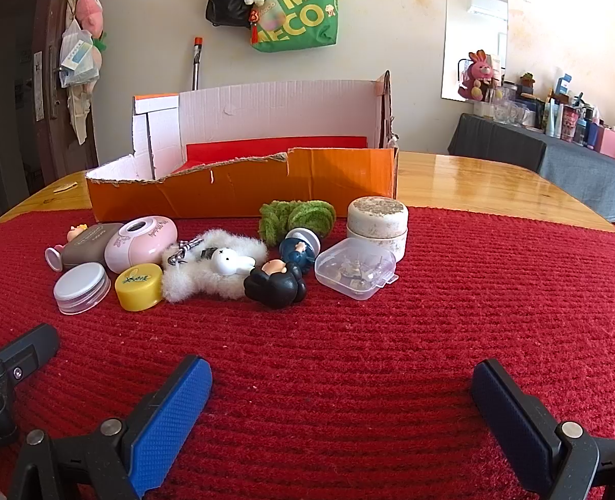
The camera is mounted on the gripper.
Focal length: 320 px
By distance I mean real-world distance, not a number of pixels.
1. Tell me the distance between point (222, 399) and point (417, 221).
0.185m
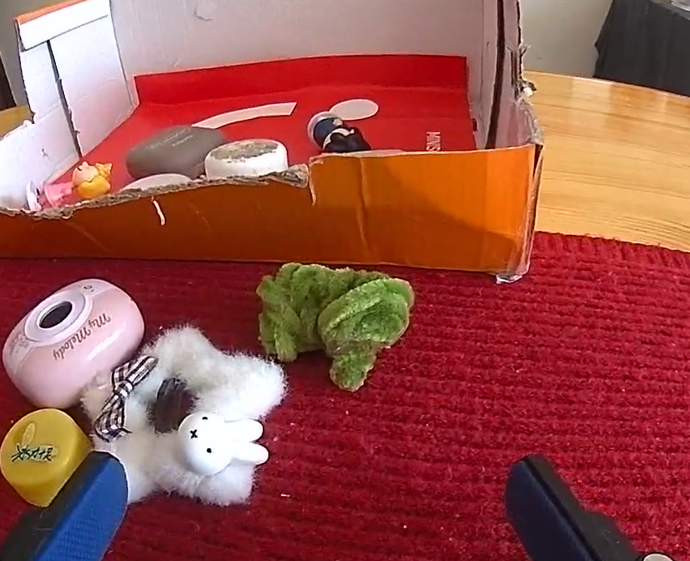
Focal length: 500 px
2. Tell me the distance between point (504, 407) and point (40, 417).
0.140m
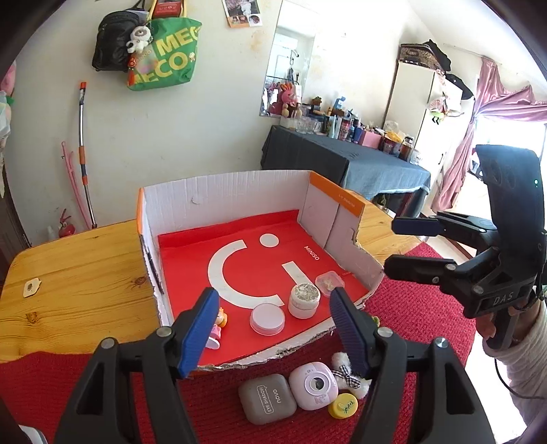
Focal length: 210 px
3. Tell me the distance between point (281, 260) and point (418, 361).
0.270m
